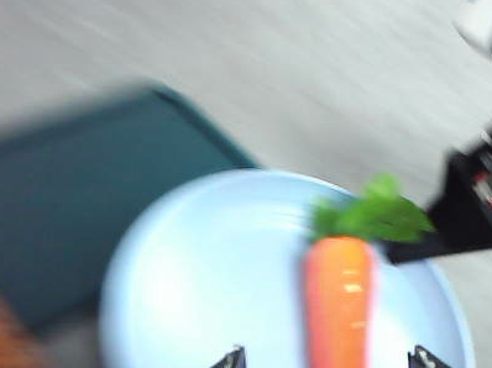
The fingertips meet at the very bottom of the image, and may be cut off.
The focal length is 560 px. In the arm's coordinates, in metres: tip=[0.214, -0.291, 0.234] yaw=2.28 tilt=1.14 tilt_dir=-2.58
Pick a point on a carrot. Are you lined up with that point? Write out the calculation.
Carrot: pixel (340, 363)
Going straight down, the gripper lands: below the image
Gap right in the image ~ 0.048 m
Gap up in the image ~ 0.089 m
Image right, in the arm's axes = (cos(yaw), sin(yaw)) = (cos(2.28), sin(2.28)) = (-0.651, 0.759)
Image up, in the arm's axes = (-sin(yaw), cos(yaw)) = (-0.759, -0.651)
Move = gap right * image right + gap up * image up = 0.048 * (-0.651, 0.759) + 0.089 * (-0.759, -0.651) = (-0.099, -0.022) m
Goal = tip + move = (0.214, -0.291) + (-0.099, -0.022) = (0.115, -0.313) m
Length of the move = sqrt((-0.099)**2 + (-0.022)**2) = 0.101 m
Lined up (within 0.02 m)? 0.101 >= 0.02, so no
